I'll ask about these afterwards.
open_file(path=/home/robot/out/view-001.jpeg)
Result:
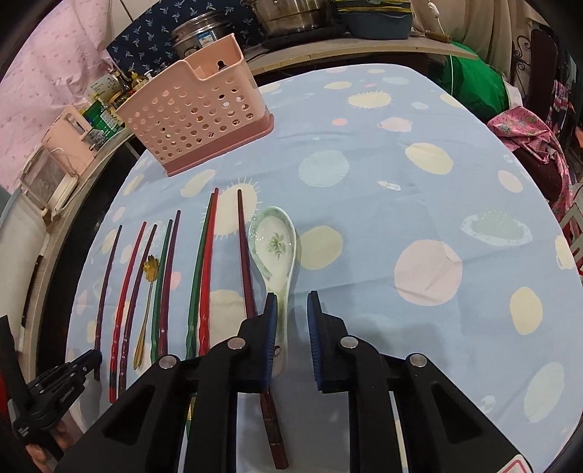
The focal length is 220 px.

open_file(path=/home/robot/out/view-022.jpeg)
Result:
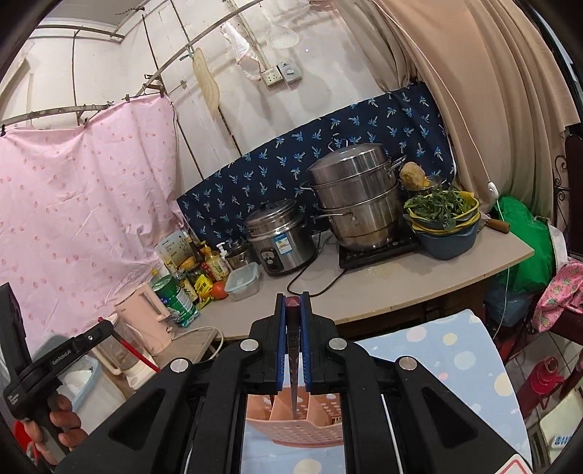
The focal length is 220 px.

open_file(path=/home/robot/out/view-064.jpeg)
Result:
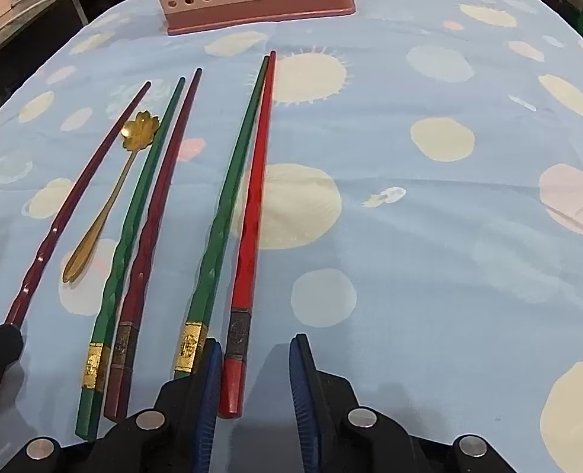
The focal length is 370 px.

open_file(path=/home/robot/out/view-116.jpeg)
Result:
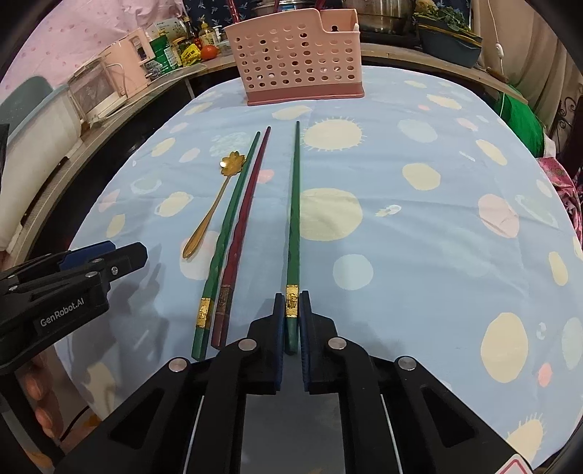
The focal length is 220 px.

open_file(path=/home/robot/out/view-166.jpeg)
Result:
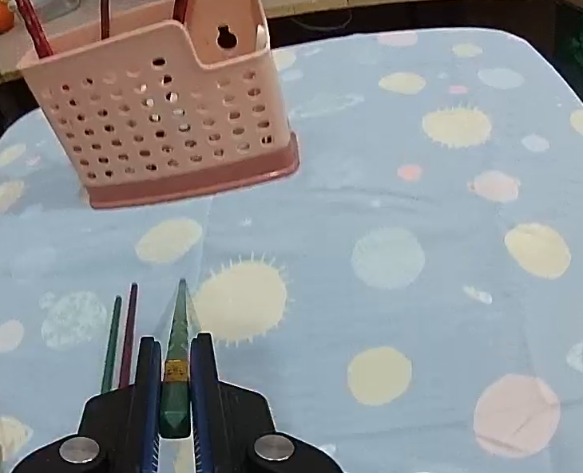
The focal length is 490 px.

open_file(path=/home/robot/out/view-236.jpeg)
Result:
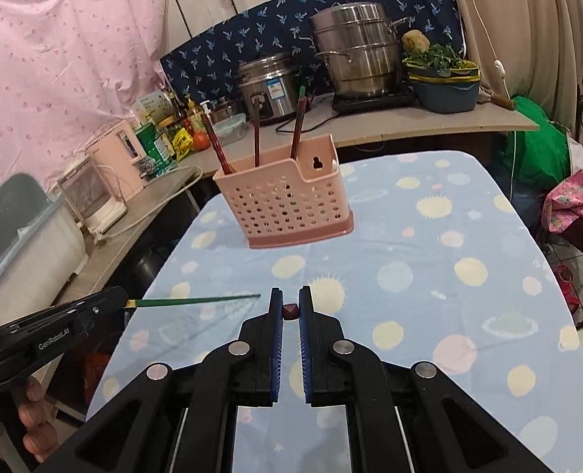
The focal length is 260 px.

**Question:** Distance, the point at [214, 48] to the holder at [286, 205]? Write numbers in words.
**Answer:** One hundred ten centimetres.

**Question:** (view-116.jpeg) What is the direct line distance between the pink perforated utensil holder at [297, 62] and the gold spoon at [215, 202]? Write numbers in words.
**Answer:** Twenty-four centimetres.

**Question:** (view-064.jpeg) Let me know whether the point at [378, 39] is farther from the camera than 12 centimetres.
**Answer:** Yep.

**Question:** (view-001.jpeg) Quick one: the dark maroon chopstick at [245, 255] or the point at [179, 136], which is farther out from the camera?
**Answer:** The point at [179, 136].

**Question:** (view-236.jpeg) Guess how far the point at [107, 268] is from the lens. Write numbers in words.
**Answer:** Forty-six centimetres.

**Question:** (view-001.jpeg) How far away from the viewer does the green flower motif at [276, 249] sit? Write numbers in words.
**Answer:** Seventeen centimetres.

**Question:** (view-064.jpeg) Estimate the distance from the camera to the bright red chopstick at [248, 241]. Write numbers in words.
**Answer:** Fifteen centimetres.

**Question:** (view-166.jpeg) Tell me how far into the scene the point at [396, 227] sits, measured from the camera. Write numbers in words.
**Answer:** Thirty-three centimetres.

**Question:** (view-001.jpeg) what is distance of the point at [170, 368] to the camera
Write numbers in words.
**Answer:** Six centimetres.

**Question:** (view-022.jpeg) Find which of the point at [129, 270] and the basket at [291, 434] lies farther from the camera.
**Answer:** The point at [129, 270].

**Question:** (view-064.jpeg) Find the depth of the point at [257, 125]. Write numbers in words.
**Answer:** Twenty centimetres.

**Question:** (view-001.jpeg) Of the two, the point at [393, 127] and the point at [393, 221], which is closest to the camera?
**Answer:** The point at [393, 221].

